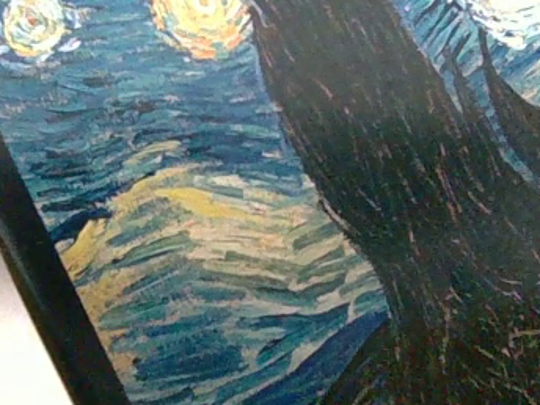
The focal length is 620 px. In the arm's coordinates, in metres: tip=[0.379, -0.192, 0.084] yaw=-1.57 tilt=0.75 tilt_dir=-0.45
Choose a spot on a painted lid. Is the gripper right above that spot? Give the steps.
Painted lid: at (413, 52)
Spot straight below the gripper: (264, 337)
Gap right in the image ~ 0.024 m
Gap up in the image ~ 0.049 m
Image right, in the arm's axes = (cos(yaw), sin(yaw)) = (cos(-1.57), sin(-1.57)) = (0.001, -1.000)
Image up, in the arm's axes = (-sin(yaw), cos(yaw)) = (1.000, 0.001)
Move = gap right * image right + gap up * image up = 0.024 * (0.001, -1.000) + 0.049 * (1.000, 0.001) = (0.049, -0.024) m
Goal = tip + move = (0.379, -0.192) + (0.049, -0.024) = (0.428, -0.216) m
Length of the move = sqrt(0.049**2 + (-0.024)**2) = 0.055 m
Lined up (within 0.02 m)? 0.055 >= 0.02, so no
